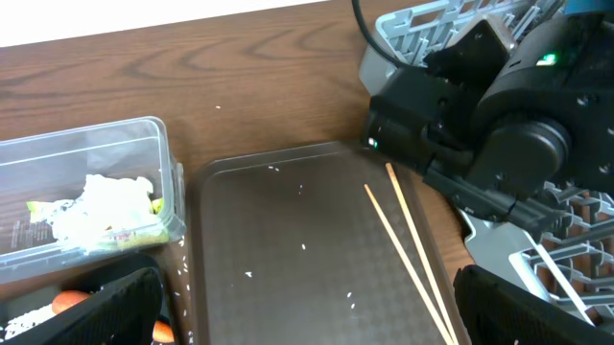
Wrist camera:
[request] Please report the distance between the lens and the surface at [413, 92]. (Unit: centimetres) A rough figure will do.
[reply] Approx. 22 cm.
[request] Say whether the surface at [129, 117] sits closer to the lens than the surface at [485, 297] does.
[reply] No.
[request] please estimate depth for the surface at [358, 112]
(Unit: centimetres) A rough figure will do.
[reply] Approx. 49 cm.
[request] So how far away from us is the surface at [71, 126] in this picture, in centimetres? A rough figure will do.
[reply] Approx. 46 cm.
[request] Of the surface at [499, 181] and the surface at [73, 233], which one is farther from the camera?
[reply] The surface at [73, 233].
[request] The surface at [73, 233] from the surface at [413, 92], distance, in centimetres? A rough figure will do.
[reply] Approx. 40 cm.
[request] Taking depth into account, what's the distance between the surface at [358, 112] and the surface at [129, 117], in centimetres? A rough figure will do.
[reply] Approx. 35 cm.
